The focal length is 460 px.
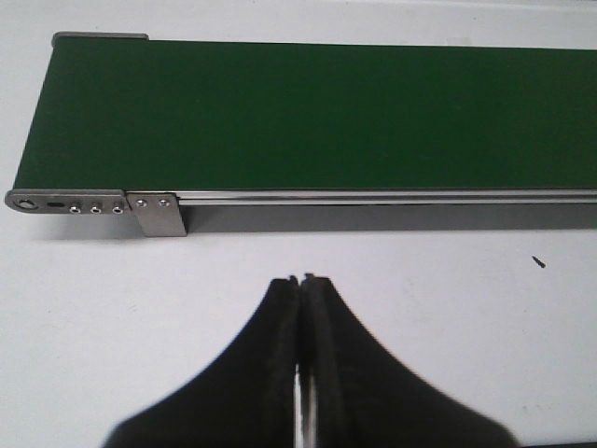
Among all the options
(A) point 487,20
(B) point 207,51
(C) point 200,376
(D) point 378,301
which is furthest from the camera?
(A) point 487,20

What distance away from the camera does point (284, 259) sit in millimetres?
380

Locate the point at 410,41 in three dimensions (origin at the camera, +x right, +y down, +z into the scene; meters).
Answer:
(0.125, -0.181, 0.516)

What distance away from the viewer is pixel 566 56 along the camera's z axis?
16.79 inches

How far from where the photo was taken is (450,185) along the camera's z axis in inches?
13.66

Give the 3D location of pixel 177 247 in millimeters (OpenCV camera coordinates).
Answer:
(-100, 37, 377)

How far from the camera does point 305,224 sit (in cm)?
39.7

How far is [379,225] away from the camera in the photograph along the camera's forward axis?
402 millimetres

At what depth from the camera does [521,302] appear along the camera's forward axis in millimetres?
375

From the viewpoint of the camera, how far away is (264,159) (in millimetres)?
346

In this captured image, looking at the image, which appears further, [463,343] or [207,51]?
[207,51]

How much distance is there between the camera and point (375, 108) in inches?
14.93

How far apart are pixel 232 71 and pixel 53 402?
28.0 cm

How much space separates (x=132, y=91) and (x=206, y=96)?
0.058 m

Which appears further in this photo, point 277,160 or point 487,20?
point 487,20

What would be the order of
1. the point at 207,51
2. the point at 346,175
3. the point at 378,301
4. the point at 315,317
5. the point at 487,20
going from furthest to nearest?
1. the point at 487,20
2. the point at 207,51
3. the point at 378,301
4. the point at 346,175
5. the point at 315,317

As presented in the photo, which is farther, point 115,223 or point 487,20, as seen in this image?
point 487,20

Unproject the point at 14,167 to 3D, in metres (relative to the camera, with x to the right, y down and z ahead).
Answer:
(-0.248, -0.031, 0.402)

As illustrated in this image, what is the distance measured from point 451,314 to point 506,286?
2.24 inches

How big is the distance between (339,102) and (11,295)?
295 mm

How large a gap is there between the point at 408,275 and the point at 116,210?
234 millimetres

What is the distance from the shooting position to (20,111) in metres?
0.430

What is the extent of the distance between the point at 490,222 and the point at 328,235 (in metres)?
0.147
